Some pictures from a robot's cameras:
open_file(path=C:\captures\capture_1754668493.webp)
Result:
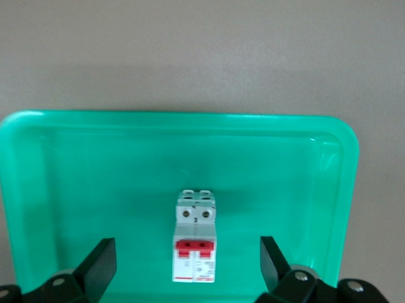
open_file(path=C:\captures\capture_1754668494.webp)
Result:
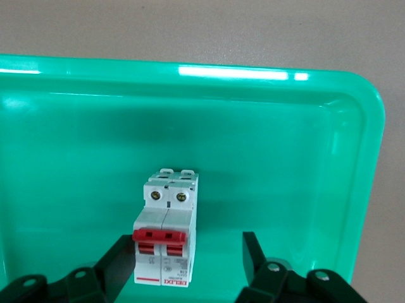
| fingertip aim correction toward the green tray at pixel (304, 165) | right: 3.8 in; up: 1.7 in |
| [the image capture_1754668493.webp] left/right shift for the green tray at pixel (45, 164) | left: 6.0 in |
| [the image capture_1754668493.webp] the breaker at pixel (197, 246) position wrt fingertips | right: 0.2 in; down: 0.9 in; forward: 1.4 in |
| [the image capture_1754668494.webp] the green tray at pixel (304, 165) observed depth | 8.2 in |
